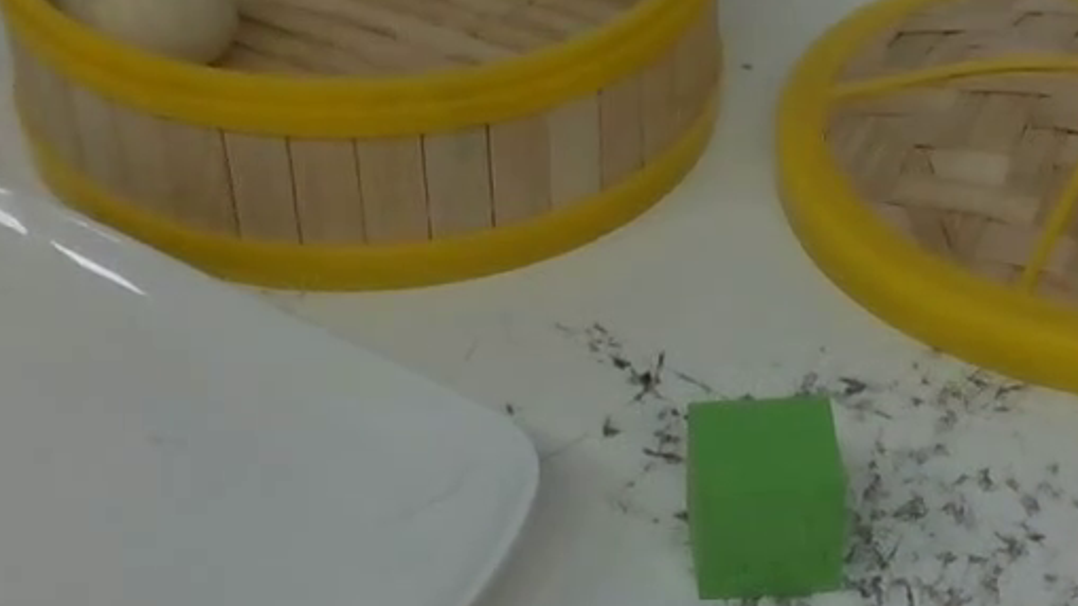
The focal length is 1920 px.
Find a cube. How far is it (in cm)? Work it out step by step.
Pixel: (769, 479)
Edge pixels: (763, 398), (772, 597)
Span in pixels = sqrt((772 - 763)^2 + (597 - 398)^2) = 199 px
Physical span ≈ 4.8 cm
Distance from the camera = focal length * physical span / span in pixels = 1920 * 4.8 / 199 = 46.3 cm
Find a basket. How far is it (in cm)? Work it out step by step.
Pixel: (450, 109)
Edge pixels: (7, 26), (714, 26)
Span in pixels = 714 - 7 = 707 px
Physical span ≈ 20.3 cm
Distance from the camera = focal length * physical span / span in pixels = 1920 * 20.3 / 707 = 55.1 cm
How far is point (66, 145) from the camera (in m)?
0.560
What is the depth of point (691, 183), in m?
0.598
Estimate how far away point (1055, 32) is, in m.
0.605
